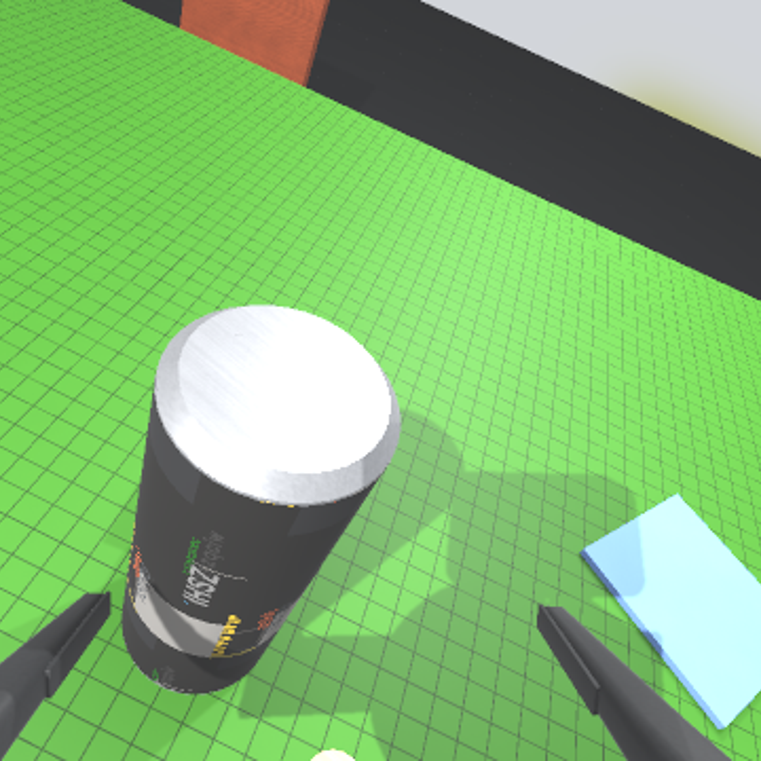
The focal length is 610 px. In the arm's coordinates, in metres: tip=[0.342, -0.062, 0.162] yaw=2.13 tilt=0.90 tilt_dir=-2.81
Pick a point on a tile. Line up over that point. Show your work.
Tile: at (696, 607)
Spot straight below the gripper: (240, 719)
Offset right in the image ≈ 0.209 m
Offset up in the image ≈ 0.065 m
Image right, in the arm's axes = (cos(yaw), sin(yaw)) = (cos(2.13), sin(2.13)) = (-0.531, 0.848)
Image up, in the arm's axes = (-sin(yaw), cos(yaw)) = (-0.848, -0.531)
Move = offset right × image right + offset up × image up = 0.209 × (-0.531, 0.848) + 0.065 × (-0.848, -0.531) = (-0.166, 0.143) m
Target = tip + move = (0.342, -0.062) + (-0.166, 0.143) = (0.176, 0.081) m
Length of the move = √((-0.166)² + 0.143²) = 0.219 m
Lined up before moving (within 0.02 m)? 0.219 ≥ 0.02, so no
